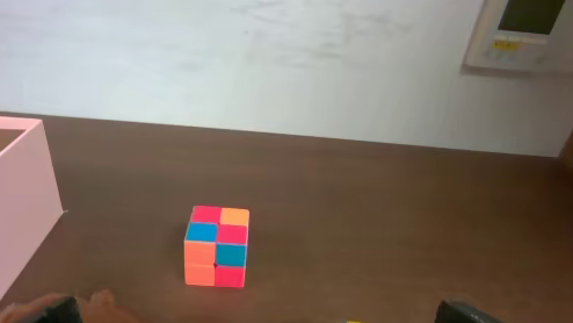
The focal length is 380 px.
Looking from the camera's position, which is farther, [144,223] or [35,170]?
[144,223]

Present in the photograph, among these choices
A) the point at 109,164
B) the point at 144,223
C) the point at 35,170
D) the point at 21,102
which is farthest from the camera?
the point at 21,102

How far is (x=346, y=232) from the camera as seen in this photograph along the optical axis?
0.41 meters

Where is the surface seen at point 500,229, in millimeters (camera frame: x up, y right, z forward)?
(-82, 258, 465)

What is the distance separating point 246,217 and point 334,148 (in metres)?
0.31

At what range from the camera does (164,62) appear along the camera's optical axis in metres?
0.57

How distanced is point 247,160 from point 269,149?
5.3 cm

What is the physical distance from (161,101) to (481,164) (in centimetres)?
52.7

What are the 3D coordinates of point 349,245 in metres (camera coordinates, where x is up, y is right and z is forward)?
(-0.088, 0.066, 0.396)

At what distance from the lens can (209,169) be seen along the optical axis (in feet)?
1.64

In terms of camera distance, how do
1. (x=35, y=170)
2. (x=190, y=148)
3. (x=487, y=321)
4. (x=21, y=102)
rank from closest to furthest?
(x=487, y=321) < (x=35, y=170) < (x=190, y=148) < (x=21, y=102)

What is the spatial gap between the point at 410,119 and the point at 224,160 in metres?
0.32

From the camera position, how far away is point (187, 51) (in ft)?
1.85

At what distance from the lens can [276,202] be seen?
449 mm

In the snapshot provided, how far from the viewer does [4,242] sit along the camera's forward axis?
0.27 metres

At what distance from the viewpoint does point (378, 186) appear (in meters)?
0.52

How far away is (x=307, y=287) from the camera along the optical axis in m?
0.34

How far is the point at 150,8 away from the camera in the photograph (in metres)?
0.53

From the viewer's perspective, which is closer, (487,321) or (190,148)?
(487,321)

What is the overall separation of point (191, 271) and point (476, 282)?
273mm

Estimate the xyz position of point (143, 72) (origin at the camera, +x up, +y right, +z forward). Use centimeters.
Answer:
(13.7, -22.1, 57.3)

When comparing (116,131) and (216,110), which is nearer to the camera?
(116,131)

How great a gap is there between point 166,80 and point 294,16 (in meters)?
0.22
